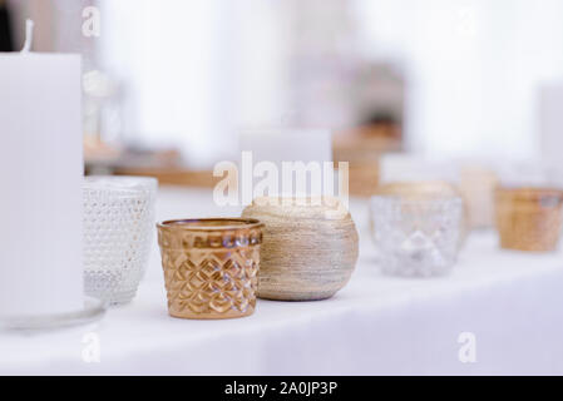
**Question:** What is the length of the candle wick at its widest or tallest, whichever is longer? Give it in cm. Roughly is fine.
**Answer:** Approximately 2 cm.

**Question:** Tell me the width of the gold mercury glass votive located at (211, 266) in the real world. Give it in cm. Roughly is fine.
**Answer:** About 7 cm, judging by the image.

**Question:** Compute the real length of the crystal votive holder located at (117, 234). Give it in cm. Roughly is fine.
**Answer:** Somewhere around 9 cm.

